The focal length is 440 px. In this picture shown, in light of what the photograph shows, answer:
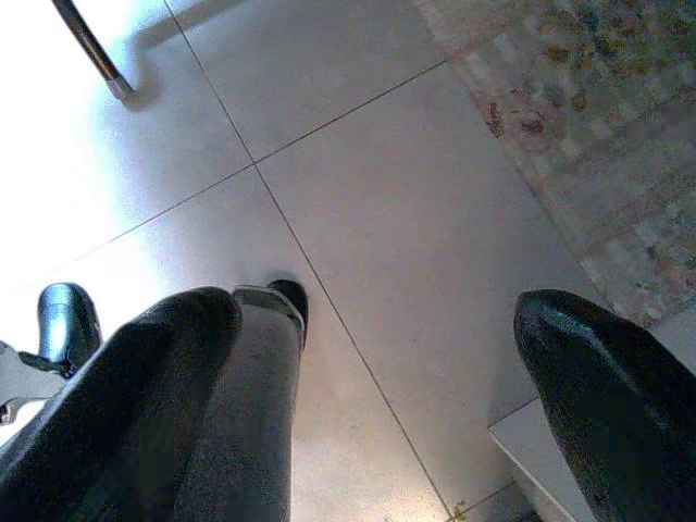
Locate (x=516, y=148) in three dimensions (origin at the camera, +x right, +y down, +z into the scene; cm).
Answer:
(25.4, -17.5, 65.7)

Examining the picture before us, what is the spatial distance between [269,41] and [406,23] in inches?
8.14

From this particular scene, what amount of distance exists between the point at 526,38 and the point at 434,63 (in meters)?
0.15

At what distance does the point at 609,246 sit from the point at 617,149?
0.496 ft

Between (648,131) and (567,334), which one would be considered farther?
(648,131)

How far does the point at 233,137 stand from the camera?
629 millimetres

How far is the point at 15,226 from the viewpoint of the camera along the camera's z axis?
617 mm

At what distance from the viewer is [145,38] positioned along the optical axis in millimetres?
622

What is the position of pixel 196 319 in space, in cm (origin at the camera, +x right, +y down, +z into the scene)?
(-3.0, 1.1, 8.6)

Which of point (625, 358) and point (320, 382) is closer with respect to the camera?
point (625, 358)

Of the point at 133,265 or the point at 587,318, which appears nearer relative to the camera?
the point at 587,318

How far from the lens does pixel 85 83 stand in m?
0.62

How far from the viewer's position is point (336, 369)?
2.091ft

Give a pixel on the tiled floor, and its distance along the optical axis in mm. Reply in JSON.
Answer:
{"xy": [412, 196], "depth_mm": 644}

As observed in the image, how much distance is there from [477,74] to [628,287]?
401 millimetres

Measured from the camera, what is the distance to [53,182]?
0.62 m

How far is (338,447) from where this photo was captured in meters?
0.64

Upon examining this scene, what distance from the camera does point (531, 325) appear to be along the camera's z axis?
0.302 ft
